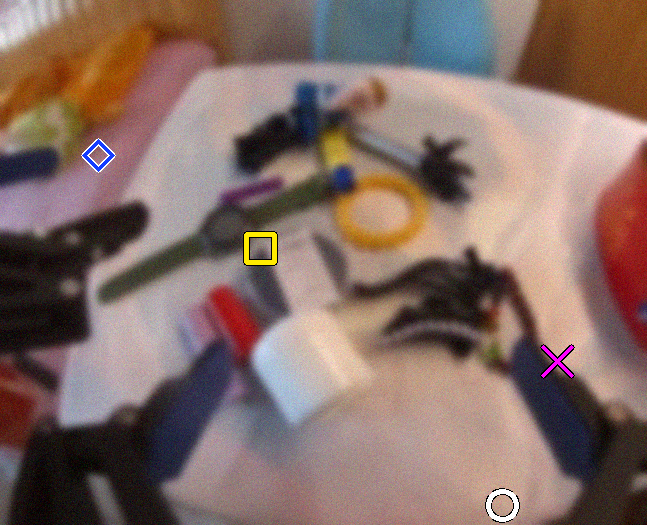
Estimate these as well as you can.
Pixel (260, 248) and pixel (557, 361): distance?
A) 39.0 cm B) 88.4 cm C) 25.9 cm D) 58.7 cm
C
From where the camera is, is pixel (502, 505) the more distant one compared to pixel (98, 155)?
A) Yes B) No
B
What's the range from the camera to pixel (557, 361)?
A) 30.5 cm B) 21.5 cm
B
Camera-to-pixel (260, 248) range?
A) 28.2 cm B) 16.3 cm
A
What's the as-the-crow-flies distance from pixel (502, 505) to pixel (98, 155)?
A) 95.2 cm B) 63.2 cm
A
